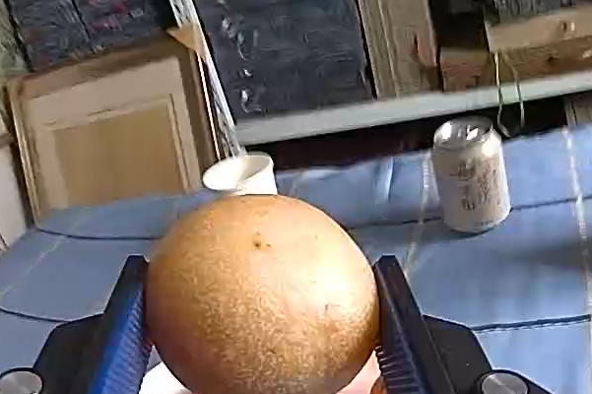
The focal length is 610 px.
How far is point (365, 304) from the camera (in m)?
0.107
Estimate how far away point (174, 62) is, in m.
1.480
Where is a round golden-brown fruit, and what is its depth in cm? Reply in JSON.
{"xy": [261, 304], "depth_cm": 10.1}
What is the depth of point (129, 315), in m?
0.101
